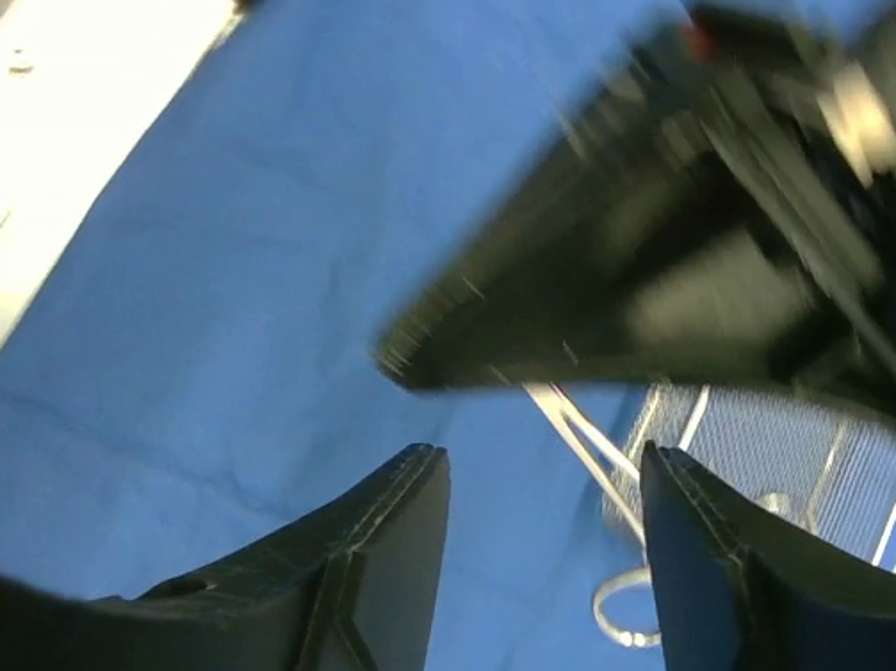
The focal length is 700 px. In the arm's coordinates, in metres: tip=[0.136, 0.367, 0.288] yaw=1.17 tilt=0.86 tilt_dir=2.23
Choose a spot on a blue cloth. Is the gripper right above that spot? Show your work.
Blue cloth: pixel (186, 396)
Spot straight below the gripper: (288, 332)
Error right in the image ≈ -0.053 m
Error up in the image ≈ -0.031 m
Image right, in the arm's axes = (cos(yaw), sin(yaw)) = (cos(1.17), sin(1.17)) = (0.390, 0.921)
Image up, in the arm's axes = (-sin(yaw), cos(yaw)) = (-0.921, 0.390)
Move = error right * image right + error up * image up = -0.053 * (0.390, 0.921) + (-0.031) * (-0.921, 0.390) = (0.008, -0.061) m
New position = tip + move = (0.136, 0.367) + (0.008, -0.061) = (0.144, 0.306) m
Length of the move = sqrt(0.008^2 + (-0.061)^2) = 0.062 m
Lined up (within 0.02 m)? 0.062 >= 0.02, so no
